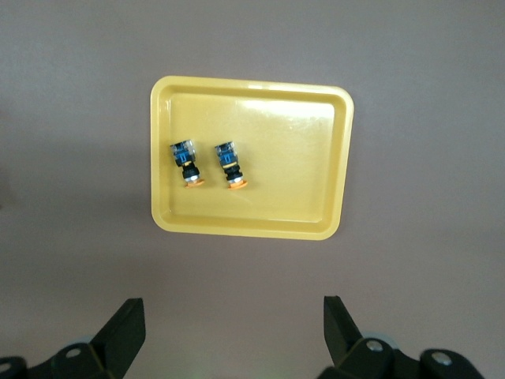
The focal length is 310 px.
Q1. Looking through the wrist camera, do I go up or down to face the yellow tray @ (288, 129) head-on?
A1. Up

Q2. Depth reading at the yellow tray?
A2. About 53.0 cm

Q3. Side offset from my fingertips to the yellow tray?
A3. Right 7.3 cm

